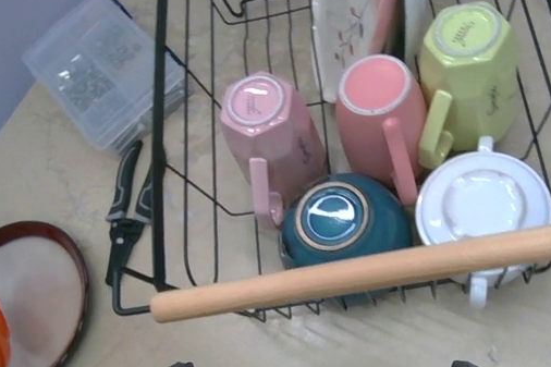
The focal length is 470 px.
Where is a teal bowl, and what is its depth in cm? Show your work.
Position in the image: (346, 221)
Edges: (280, 227), (399, 205)
Apparent size = √((399 - 280)² + (227 - 205)²) = 121 px
True size ≈ 10.1 cm
Distance = focal length × true size / apparent size = 470 × 10.1 / 121 = 39.2 cm
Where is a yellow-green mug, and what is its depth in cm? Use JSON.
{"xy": [467, 58], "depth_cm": 34.9}
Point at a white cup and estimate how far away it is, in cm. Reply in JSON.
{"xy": [484, 194], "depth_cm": 37.5}
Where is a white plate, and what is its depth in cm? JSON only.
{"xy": [355, 38], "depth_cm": 44.0}
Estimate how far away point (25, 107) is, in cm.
63.0
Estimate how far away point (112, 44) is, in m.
0.57
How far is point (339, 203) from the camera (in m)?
0.39
